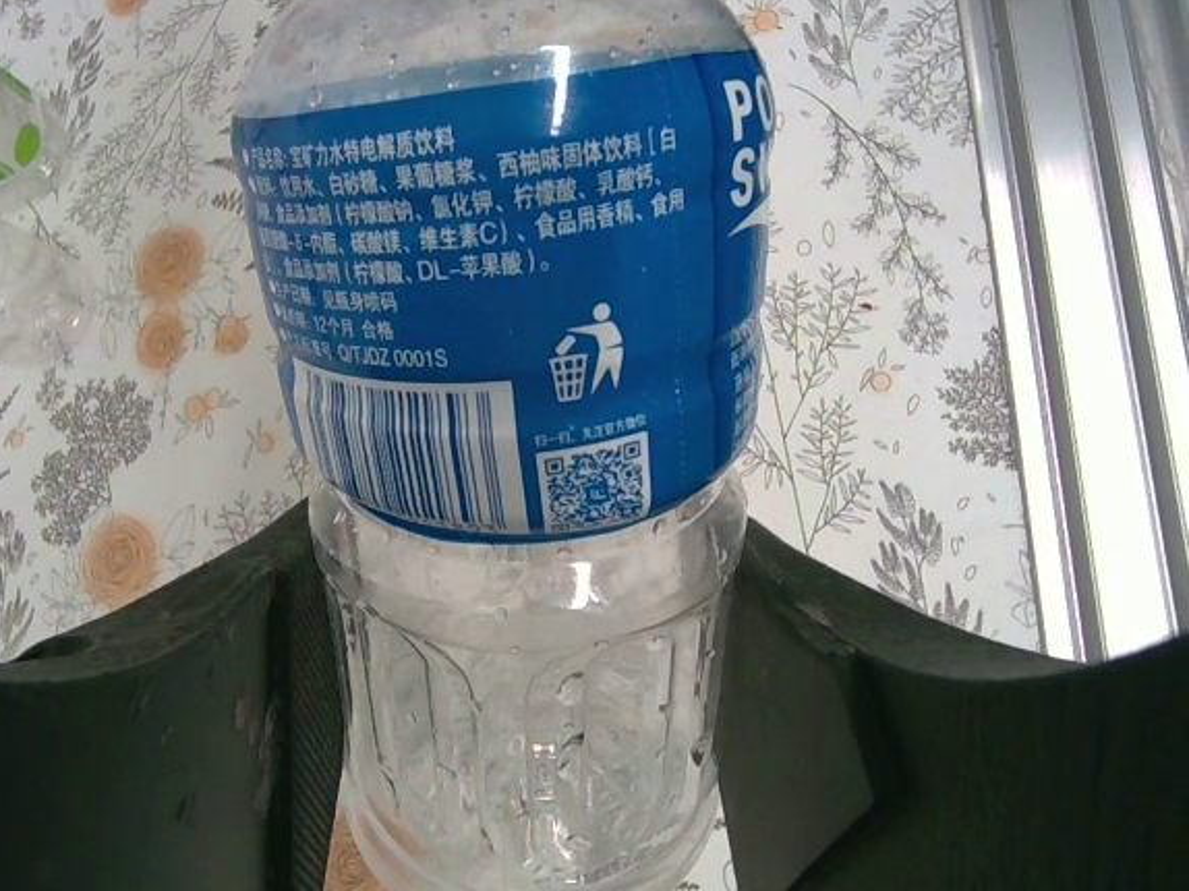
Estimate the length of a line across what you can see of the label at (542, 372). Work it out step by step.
Physical size ~ 4.3 cm
Endpoints: (497, 86), (568, 534)
Apparent size = sqrt((568 - 497)**2 + (534 - 86)**2) = 454 px
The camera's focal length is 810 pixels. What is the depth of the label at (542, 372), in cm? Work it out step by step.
Depth = focal length * physical size / apparent size = 810 * 4.3 / 454 = 7.7 cm
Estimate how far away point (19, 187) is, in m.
0.425
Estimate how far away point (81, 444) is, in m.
0.394
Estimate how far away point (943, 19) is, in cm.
33.9
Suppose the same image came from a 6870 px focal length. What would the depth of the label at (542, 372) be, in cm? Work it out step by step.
Depth = focal length * physical size / apparent size = 6870 * 4.3 / 454 = 65.1 cm
